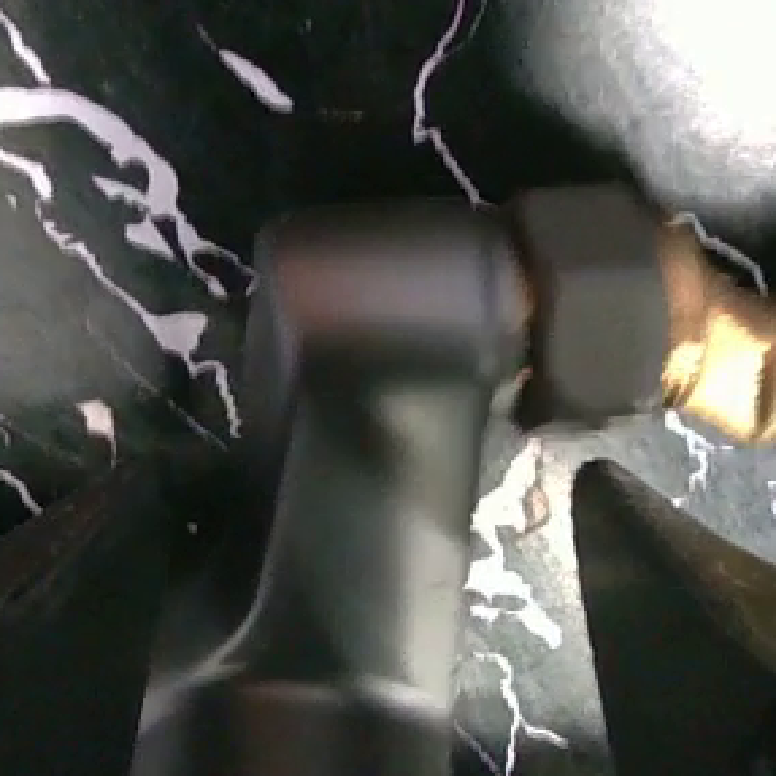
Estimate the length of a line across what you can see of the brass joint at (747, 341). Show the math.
True size ≈ 1.7 cm
Edge pixels: (707, 419), (772, 294)
Apparent size = √((772 - 707)² + (419 - 294)²) = 141 px
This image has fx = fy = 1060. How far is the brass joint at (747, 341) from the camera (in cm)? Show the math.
Depth = focal length × true size / apparent size = 1060 × 1.7 / 141 = 12.8 cm
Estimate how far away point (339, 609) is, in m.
0.125
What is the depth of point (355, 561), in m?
0.123
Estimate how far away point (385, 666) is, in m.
0.128
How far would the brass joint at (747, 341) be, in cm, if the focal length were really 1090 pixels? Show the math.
Depth = focal length × true size / apparent size = 1090 × 1.7 / 141 = 13.1 cm
